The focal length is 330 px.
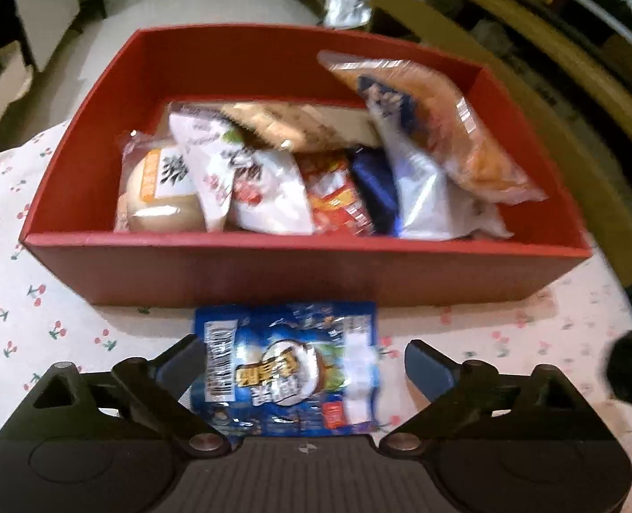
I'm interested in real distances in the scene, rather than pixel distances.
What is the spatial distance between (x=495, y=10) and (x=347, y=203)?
0.350m

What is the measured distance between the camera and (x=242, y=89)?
242mm

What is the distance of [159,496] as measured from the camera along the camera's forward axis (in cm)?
4.0

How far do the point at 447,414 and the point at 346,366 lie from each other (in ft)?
0.282

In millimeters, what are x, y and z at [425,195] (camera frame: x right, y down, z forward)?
(58, -32, 169)

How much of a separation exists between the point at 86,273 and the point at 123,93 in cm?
12.8

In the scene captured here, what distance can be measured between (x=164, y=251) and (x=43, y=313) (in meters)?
0.115

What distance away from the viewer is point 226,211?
126 mm

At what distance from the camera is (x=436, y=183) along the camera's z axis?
168 millimetres

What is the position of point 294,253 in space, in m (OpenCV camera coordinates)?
(-0.007, -0.001, 0.116)

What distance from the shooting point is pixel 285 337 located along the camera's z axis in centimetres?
15.1

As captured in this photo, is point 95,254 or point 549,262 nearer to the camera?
point 95,254

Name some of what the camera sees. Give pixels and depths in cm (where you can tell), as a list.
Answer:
- blue packet (284, 367): 14.3 cm
- red packet (338, 192): 19.1 cm
- table (17, 317)
- round bun (151, 188): 14.3 cm
- white pouch (245, 175): 14.2 cm
- red box (299, 272): 13.2 cm

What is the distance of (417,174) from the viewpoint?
179 millimetres

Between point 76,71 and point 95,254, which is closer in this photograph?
point 95,254

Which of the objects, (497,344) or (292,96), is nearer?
(497,344)

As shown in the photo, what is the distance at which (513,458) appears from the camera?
1.87 inches

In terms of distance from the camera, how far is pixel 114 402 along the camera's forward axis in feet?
0.254
